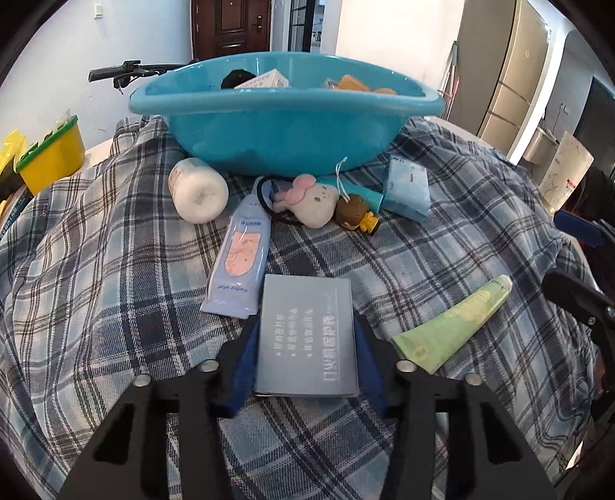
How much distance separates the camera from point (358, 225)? Approximately 0.172 m
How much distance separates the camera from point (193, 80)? Approximately 0.234 m
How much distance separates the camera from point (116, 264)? Approximately 0.117 m
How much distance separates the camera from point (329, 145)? Approximately 0.155 m
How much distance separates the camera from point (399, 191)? Approximately 0.178 m
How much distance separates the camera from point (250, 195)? Approximately 0.161 m
